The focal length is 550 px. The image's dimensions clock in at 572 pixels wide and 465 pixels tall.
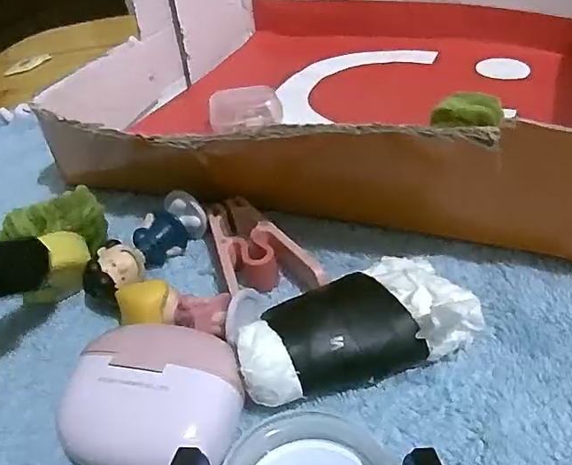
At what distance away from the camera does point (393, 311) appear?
144 millimetres

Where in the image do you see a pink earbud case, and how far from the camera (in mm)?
(148,406), 125 mm

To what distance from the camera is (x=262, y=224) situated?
0.192 metres

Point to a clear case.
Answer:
(245, 105)

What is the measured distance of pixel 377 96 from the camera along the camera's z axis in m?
0.282

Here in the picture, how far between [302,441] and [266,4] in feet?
1.068

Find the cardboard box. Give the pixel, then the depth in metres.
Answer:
(396, 185), 0.169 metres

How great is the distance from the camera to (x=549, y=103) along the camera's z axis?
0.257 m

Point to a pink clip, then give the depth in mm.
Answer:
(254, 256), 185 mm

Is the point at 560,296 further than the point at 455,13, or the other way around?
the point at 455,13

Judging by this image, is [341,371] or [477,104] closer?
[341,371]

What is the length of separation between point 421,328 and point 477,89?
18.5 centimetres

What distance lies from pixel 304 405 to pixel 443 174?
3.06 inches

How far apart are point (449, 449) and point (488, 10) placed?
285 millimetres

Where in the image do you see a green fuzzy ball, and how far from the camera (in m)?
(467, 110), 0.200 m

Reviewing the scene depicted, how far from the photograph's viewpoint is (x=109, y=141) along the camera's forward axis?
0.202 meters

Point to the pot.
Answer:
(64, 260)

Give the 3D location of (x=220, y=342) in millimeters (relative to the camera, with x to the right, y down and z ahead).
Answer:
(-18, 29, 143)

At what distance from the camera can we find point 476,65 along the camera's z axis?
1.002 ft

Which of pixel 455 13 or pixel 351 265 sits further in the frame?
pixel 455 13

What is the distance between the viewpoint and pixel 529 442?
12.3 cm

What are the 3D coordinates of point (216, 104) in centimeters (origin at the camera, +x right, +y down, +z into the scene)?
(-3.3, -6.1, 25.6)

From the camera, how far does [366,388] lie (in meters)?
0.145
